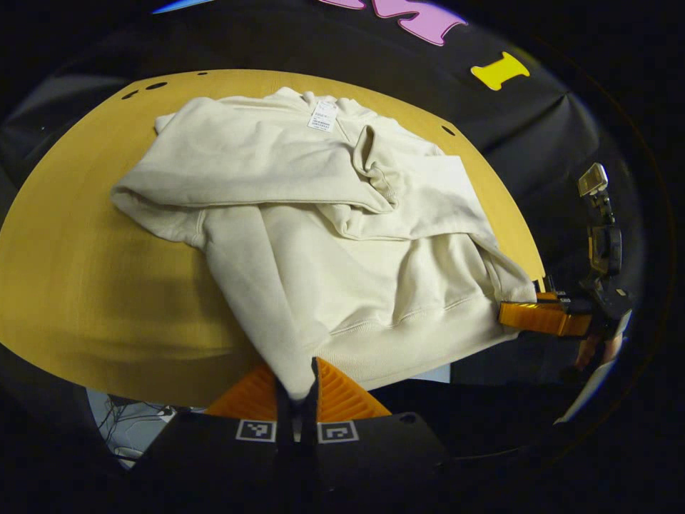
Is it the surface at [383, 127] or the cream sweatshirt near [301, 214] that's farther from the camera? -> surface at [383, 127]
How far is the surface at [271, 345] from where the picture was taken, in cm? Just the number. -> 11.5
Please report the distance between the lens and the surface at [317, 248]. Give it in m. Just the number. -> 0.181
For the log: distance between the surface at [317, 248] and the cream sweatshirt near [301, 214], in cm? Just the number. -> 3.8
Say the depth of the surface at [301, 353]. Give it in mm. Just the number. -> 116
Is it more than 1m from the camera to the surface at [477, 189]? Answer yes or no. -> no
